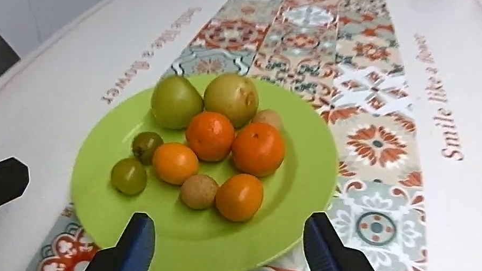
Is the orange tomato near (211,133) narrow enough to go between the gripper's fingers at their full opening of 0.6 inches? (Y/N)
N.
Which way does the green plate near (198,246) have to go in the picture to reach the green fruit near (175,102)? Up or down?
up
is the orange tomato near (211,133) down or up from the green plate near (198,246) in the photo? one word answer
up
